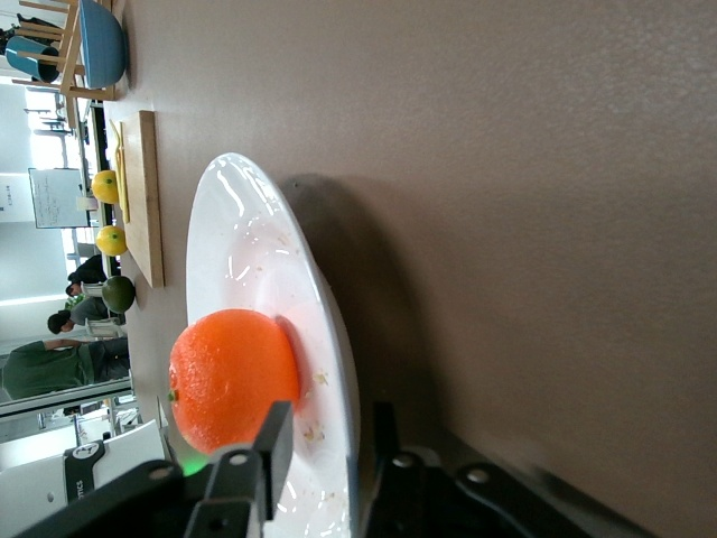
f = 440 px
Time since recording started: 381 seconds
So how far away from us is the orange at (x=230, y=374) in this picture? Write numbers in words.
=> Eight inches.
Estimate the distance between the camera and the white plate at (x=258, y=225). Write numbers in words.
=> Nine inches.
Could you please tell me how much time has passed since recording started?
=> 381 seconds have passed since recording started.
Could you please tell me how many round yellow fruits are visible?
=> There are two round yellow fruits.
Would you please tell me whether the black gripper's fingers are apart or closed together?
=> The gripper's fingers are apart.
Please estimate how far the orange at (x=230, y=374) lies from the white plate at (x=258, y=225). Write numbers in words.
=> Three inches.
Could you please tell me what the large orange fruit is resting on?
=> The orange fruit is resting on a white plate.
